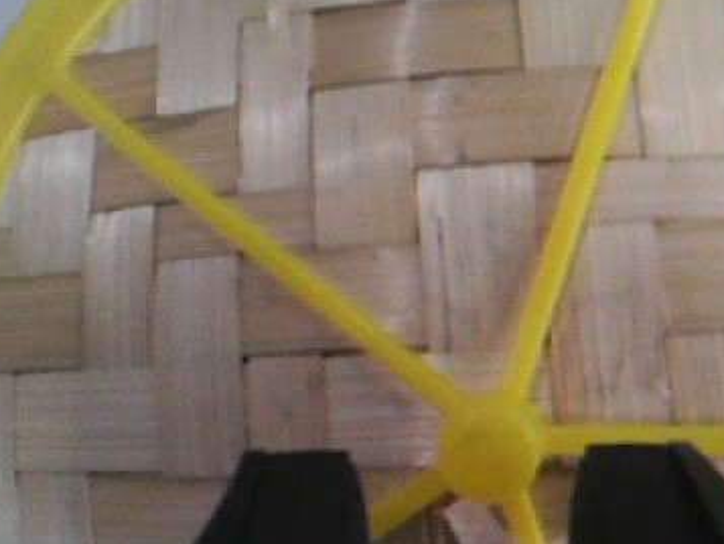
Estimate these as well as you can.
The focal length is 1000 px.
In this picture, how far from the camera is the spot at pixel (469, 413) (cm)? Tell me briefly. I'd say 14.2 centimetres.
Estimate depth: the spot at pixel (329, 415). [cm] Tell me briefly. Roughly 15.0 centimetres.
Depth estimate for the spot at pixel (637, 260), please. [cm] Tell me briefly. I'd say 14.2 centimetres.
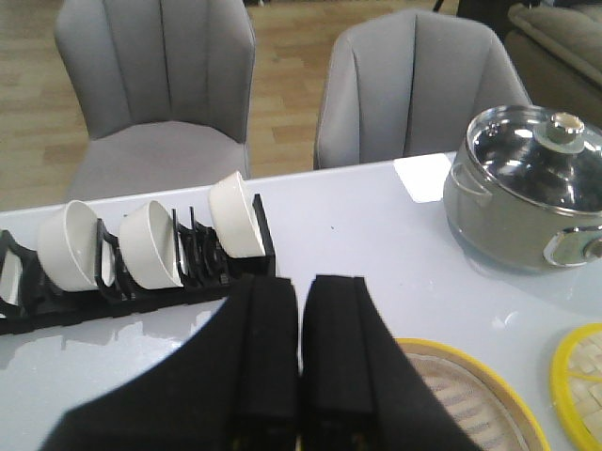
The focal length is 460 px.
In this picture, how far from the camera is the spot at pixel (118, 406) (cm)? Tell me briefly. I'd say 6.4 centimetres.
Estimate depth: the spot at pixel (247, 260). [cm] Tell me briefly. Roughly 64.9 centimetres.
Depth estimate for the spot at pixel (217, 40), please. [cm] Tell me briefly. I'd say 122.0 centimetres.
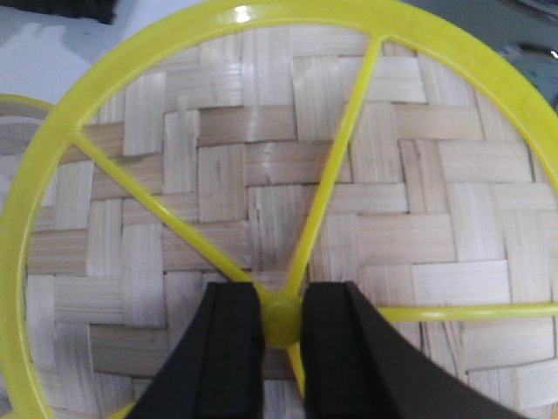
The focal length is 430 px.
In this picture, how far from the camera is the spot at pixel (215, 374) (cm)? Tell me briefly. I'd say 7.9 centimetres.
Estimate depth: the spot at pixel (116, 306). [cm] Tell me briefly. Roughly 12.5 centimetres.
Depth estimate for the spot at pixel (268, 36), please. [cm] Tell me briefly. I'd say 14.5 centimetres.
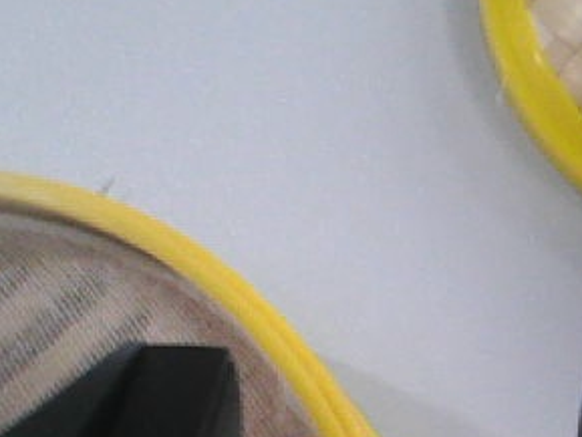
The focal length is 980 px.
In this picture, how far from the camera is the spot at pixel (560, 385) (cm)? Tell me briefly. I'd say 31.4 centimetres.
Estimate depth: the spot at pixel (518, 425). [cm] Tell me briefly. Roughly 31.3 centimetres.
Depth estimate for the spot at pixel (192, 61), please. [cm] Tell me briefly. I'd say 36.6 centimetres.
